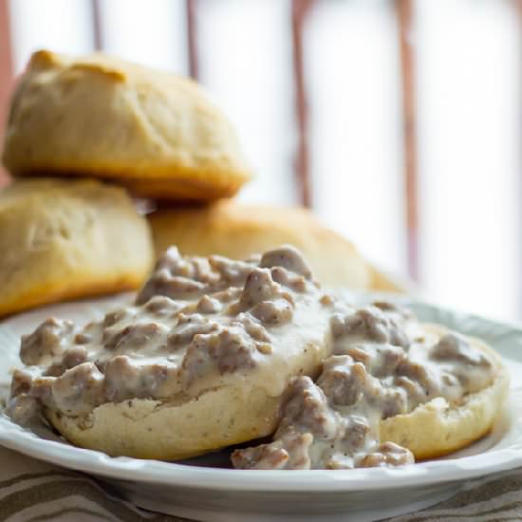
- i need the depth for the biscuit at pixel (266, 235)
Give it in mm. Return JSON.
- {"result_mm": 376}
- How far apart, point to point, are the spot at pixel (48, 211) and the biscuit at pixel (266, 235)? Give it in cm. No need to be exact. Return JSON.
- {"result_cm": 7}
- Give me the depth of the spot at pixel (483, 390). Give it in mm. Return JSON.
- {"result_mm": 239}
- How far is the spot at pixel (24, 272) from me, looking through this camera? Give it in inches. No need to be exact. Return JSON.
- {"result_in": 13}
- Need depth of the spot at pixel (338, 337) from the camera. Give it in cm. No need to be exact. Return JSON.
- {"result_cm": 23}
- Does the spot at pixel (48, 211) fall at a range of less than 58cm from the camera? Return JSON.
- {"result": true}
